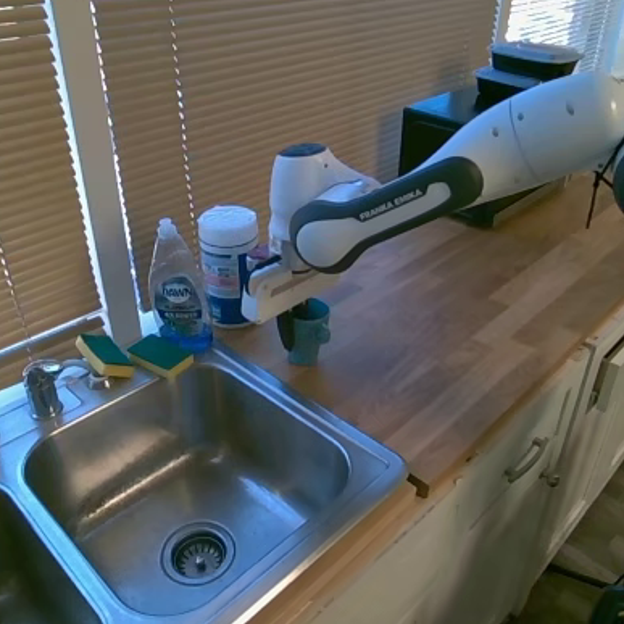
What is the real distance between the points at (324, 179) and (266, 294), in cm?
19.0
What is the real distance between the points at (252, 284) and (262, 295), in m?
0.02
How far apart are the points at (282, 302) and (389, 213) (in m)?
0.28
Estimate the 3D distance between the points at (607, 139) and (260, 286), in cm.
48.5
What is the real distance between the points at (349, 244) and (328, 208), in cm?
5.2
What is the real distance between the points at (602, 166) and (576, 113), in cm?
7.8
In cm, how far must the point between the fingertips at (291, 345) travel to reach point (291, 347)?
1.9
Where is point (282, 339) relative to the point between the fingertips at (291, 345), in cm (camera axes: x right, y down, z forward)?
-1.4, -1.3, -2.1
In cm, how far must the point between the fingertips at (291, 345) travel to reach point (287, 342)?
2.9
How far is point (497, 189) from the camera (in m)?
0.75
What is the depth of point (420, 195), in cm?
75.9
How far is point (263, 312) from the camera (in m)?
0.97
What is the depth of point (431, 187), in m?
0.75
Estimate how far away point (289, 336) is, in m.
1.06
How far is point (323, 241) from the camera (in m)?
0.82
